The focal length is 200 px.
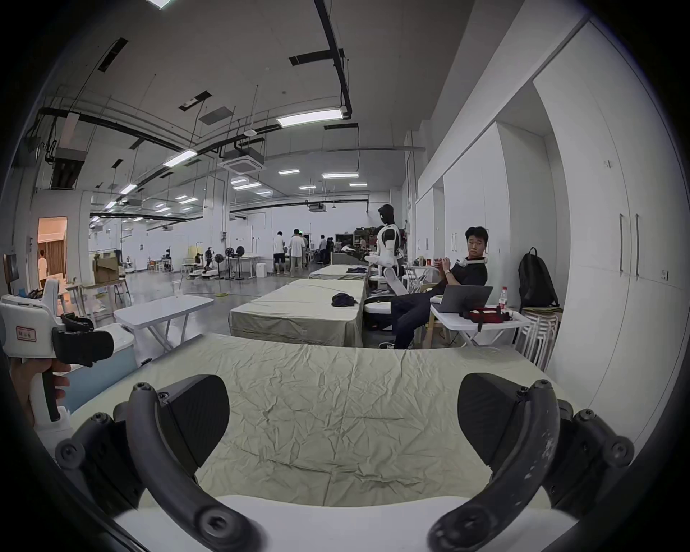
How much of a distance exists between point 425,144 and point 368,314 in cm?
566.7

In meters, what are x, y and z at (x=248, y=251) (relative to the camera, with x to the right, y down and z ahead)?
(-3.518, -0.893, 6.793)

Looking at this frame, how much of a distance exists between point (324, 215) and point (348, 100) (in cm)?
479.8

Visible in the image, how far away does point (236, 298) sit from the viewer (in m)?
3.91

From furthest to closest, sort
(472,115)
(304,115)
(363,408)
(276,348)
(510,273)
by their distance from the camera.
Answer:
(304,115) → (472,115) → (510,273) → (276,348) → (363,408)

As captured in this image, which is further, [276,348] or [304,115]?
[304,115]

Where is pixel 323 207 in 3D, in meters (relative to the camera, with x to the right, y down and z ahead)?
(-0.796, -2.533, 7.191)

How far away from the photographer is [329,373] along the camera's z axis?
0.83 meters

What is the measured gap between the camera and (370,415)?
23.09 inches

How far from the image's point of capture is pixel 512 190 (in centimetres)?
128.8

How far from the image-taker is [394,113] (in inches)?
187.14

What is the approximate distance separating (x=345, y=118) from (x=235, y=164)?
9.958 feet

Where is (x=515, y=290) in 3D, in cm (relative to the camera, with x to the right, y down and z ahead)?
(150.8, 12.5, 139.9)

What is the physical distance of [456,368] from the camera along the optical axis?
0.81 metres

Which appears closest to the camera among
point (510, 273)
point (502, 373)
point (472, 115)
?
point (502, 373)

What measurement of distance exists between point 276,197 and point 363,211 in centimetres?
351.2

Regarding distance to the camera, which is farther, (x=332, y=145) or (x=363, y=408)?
(x=332, y=145)

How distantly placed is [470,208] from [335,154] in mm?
5934

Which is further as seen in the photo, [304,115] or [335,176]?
[335,176]

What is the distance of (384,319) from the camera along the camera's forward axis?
7.728 ft

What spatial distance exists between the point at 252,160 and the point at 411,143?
505.1cm

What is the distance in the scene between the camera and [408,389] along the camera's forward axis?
71.4 cm

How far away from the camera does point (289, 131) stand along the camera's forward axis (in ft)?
18.19
